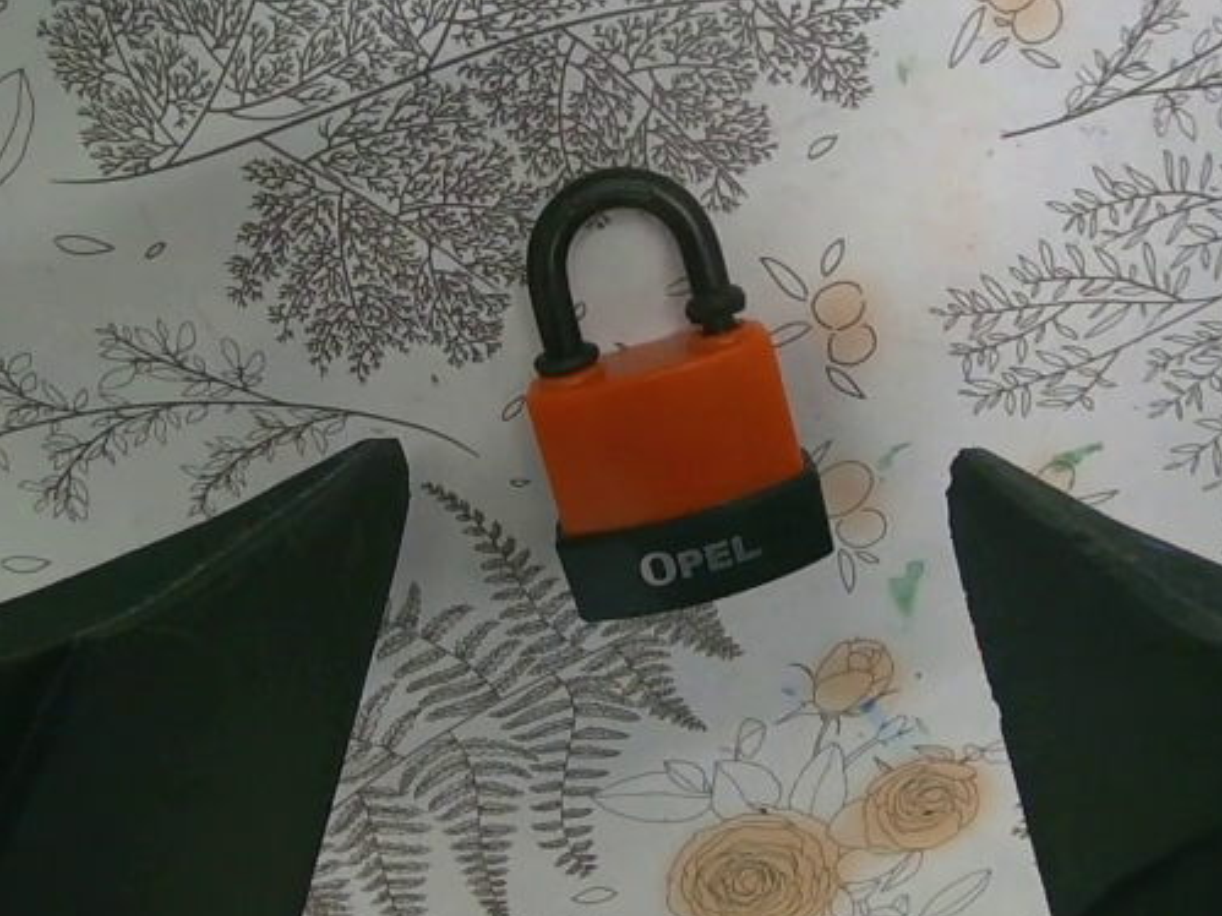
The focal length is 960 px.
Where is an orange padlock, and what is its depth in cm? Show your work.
Location: (684, 478)
Edge pixels: (577, 181), (716, 599)
Span in the image = sqrt((716 - 577)^2 + (599 - 181)^2) = 441 px
Real span ≈ 7.3 cm
Distance = focal length * real span / span in the image = 960 * 7.3 / 441 = 15.9 cm
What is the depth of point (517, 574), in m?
0.18
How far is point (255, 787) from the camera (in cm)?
9.9
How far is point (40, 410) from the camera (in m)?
0.17
